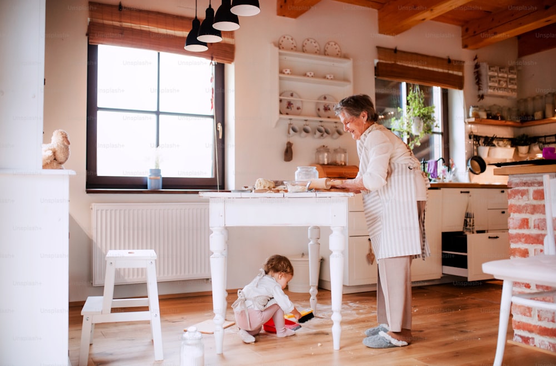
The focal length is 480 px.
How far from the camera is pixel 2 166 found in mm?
1783

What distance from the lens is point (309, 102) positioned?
176 inches

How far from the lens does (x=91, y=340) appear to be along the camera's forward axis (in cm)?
252

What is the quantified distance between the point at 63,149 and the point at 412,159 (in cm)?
170

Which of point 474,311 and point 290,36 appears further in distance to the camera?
point 290,36

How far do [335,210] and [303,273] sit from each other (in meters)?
1.69

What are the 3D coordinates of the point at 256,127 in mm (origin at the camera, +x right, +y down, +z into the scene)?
(-190, -483, 4172)

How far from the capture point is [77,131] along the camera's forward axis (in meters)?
3.55

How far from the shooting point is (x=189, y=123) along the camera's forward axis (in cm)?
413

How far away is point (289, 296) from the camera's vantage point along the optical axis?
12.4 ft

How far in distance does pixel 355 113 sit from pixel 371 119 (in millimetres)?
106

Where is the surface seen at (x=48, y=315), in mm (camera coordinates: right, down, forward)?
(-834, 482, 1756)

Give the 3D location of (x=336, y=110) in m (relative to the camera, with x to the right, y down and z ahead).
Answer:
(0.33, -0.41, 2.72)

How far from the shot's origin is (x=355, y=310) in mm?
3350

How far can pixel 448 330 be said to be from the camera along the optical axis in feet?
9.26

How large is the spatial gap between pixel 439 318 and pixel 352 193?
127 cm

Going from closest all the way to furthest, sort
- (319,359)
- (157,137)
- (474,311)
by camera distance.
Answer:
(319,359)
(474,311)
(157,137)

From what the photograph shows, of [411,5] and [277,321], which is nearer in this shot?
[277,321]

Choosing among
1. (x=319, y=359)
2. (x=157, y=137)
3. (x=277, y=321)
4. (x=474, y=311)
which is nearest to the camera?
(x=319, y=359)

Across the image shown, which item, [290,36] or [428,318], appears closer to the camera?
[428,318]

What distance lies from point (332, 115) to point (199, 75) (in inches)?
50.2

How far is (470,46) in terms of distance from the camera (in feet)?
17.5

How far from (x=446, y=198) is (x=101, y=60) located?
315 centimetres
